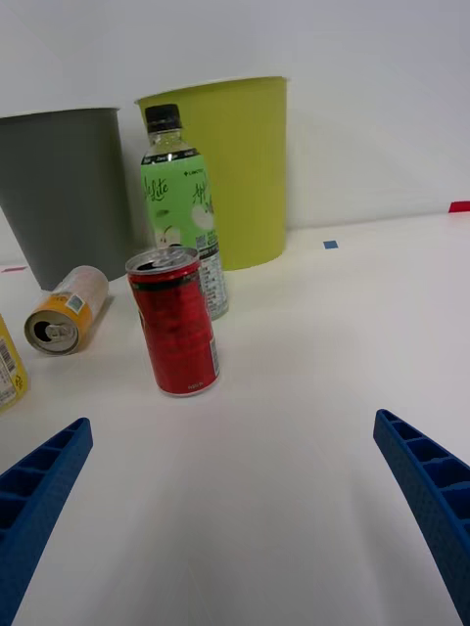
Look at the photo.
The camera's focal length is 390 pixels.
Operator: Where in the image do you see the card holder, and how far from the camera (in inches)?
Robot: The camera can't see the card holder from here.
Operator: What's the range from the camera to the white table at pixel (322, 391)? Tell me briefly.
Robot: It's roughly 11.2 in from the lens.
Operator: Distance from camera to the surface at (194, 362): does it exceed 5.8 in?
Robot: yes
